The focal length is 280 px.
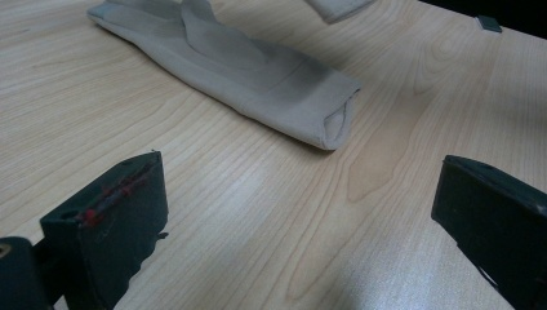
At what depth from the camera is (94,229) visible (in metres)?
0.06

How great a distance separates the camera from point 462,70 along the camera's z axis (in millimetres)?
259

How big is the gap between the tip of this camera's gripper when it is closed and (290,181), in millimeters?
38

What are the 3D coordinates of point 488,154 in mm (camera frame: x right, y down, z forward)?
(141, -1, 182)

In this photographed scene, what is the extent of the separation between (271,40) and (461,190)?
0.22 metres

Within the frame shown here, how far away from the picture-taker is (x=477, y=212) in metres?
0.07

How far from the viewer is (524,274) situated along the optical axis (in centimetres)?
6.2

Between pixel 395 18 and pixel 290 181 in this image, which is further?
pixel 395 18

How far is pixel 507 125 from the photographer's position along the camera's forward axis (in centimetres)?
20.7

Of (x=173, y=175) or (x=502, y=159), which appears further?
(x=502, y=159)

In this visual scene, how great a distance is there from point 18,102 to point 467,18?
0.46 meters

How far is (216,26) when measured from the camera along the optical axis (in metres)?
0.24

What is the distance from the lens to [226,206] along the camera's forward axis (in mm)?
136

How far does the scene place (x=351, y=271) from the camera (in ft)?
0.40

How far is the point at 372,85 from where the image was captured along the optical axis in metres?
0.22

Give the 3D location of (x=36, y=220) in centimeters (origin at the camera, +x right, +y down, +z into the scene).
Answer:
(-10.4, 2.8, 12.1)

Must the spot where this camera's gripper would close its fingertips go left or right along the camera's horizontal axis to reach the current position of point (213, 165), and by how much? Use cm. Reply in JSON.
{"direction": "left", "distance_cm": 4.2}

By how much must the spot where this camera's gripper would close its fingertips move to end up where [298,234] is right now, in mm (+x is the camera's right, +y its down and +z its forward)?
(2, 29, 17)

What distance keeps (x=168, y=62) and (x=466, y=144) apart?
0.22 meters

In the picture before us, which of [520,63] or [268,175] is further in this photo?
[520,63]

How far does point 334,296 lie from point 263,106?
121mm

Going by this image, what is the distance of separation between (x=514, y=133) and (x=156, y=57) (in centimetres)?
27.1

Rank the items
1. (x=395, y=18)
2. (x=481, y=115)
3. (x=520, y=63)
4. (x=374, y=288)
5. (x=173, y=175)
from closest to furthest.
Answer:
(x=374, y=288) < (x=173, y=175) < (x=481, y=115) < (x=520, y=63) < (x=395, y=18)

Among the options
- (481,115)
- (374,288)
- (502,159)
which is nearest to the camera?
(374,288)

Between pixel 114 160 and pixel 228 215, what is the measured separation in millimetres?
70

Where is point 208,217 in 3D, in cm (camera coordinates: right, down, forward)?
(-3.1, 2.9, 13.1)

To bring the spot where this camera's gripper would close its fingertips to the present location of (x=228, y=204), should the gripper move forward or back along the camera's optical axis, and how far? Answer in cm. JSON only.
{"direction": "forward", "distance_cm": 2.3}
